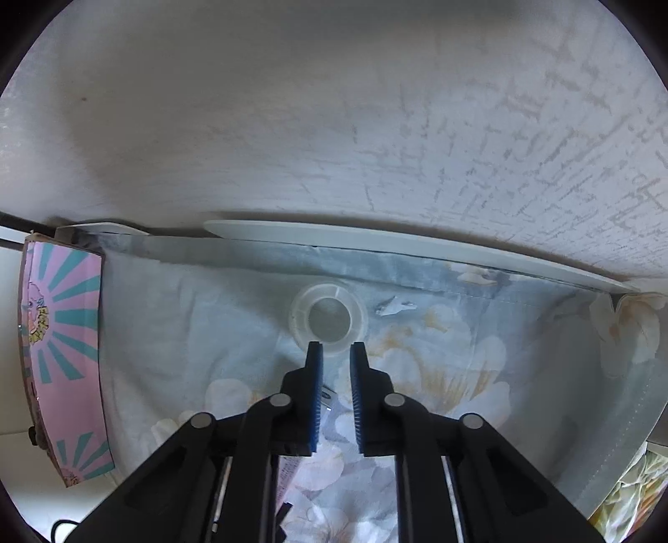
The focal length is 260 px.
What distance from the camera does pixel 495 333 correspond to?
0.233 meters

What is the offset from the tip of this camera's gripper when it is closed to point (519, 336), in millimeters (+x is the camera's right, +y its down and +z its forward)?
(212, 29, 100)

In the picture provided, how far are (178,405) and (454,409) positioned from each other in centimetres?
30.3

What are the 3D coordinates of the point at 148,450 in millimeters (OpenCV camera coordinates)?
(-255, 238, 225)

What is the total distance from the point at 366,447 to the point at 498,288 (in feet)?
0.823

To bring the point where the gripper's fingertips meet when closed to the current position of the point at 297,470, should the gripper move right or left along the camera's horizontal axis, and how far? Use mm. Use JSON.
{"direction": "left", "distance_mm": 32}

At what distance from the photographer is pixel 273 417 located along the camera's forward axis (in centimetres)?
6.9

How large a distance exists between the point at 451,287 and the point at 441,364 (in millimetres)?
79

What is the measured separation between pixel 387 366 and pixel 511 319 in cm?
15.3

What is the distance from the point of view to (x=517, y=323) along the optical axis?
23.2 cm

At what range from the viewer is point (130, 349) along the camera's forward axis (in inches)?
9.84

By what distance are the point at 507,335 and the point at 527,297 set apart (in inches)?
2.08

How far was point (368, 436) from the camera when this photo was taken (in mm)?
68

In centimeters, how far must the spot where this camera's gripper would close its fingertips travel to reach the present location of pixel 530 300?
25.5

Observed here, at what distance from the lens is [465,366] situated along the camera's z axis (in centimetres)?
22.9

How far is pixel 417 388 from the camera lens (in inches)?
8.87

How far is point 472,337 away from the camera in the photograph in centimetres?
23.5

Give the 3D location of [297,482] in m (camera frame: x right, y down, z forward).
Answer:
(-0.032, 0.188, 0.181)

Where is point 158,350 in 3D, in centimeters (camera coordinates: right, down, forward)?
(-20.6, 8.5, 24.7)

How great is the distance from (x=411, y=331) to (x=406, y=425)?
18.5 cm

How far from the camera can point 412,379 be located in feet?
0.747
